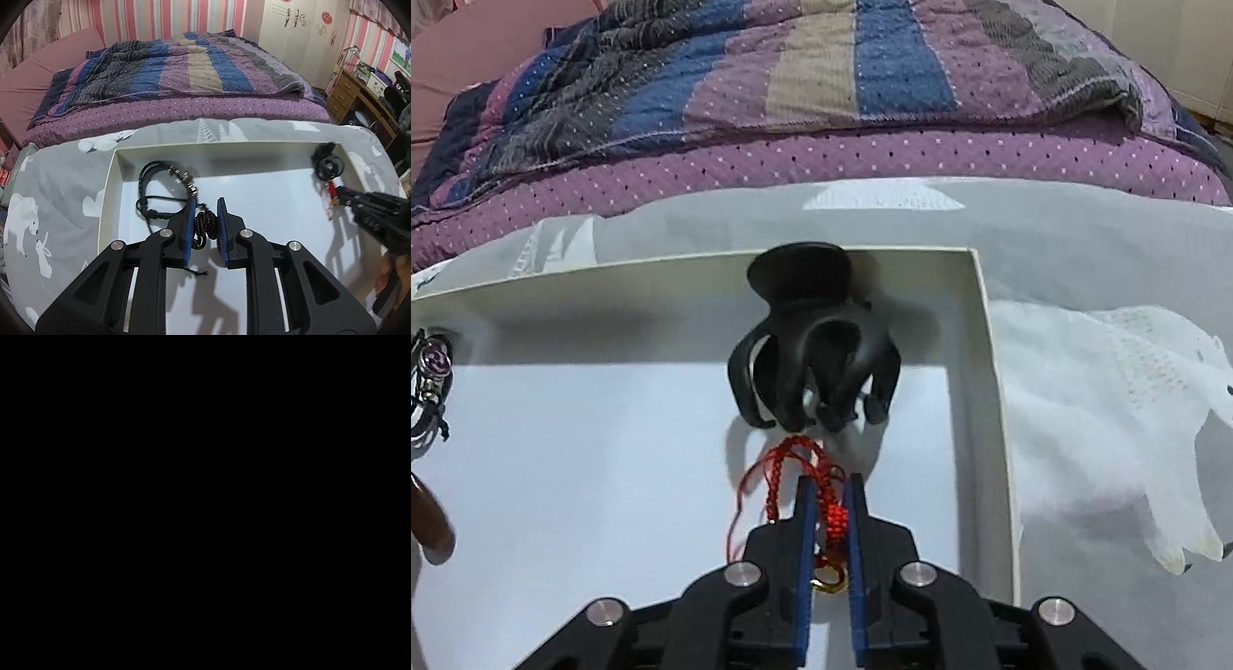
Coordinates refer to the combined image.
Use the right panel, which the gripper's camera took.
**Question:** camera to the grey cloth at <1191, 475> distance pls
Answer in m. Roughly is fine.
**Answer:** 0.11 m.

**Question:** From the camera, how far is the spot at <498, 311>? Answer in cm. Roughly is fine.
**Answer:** 17 cm.

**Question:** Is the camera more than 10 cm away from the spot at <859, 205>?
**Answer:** Yep.

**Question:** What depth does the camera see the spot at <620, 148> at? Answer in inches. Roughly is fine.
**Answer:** 30 in.

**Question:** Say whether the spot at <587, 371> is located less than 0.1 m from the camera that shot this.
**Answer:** Nope.

